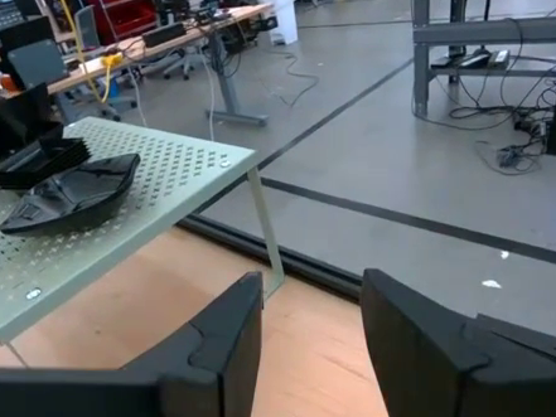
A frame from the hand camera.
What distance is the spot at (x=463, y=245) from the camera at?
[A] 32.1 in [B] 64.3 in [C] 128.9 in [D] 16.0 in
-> [B] 64.3 in
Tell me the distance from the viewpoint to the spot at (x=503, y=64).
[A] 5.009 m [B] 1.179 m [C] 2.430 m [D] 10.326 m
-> [C] 2.430 m
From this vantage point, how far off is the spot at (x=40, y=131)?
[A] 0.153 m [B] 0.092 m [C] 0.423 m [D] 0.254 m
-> [C] 0.423 m
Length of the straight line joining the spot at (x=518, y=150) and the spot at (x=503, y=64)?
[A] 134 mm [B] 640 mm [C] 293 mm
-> [B] 640 mm
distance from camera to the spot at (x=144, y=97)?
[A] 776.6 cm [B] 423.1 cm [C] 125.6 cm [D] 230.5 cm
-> [B] 423.1 cm
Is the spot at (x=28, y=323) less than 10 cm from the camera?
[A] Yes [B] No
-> [B] No
